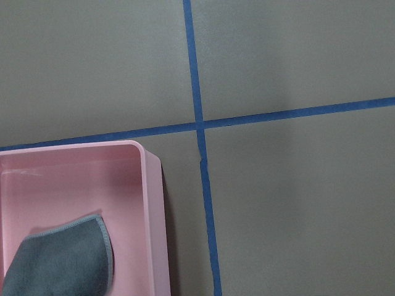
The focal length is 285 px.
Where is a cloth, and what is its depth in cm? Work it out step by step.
Pixel: (61, 262)
Opposite edges: (15, 254), (112, 254)
Apparent size = 112 - 15 = 97 px
Actual size: about 11.7 cm
Distance from the camera = focal length * actual size / apparent size = 285 * 11.7 / 97 = 34.4 cm
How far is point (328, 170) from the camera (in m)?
0.349
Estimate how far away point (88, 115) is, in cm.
38.4
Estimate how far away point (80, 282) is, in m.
0.335
